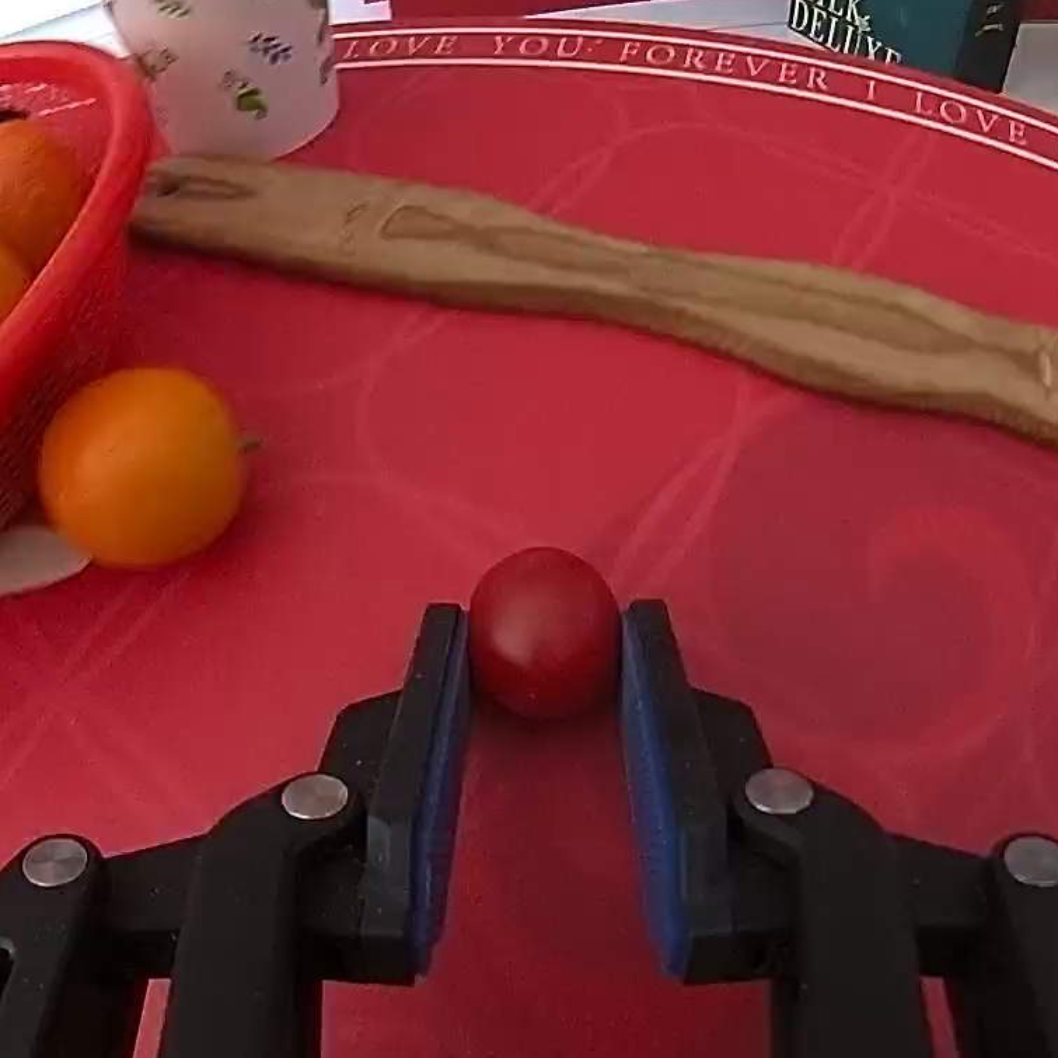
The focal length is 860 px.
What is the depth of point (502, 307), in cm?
17.4
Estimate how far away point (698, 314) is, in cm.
16.0
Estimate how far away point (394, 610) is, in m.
0.134
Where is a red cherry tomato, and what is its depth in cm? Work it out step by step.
Pixel: (541, 613)
Endpoints: (544, 548), (544, 719)
Apparent span = 719 - 548 = 171 px
Actual span ≈ 2.4 cm
Distance = focal length · actual span / apparent span = 860 · 2.4 / 171 = 12.1 cm
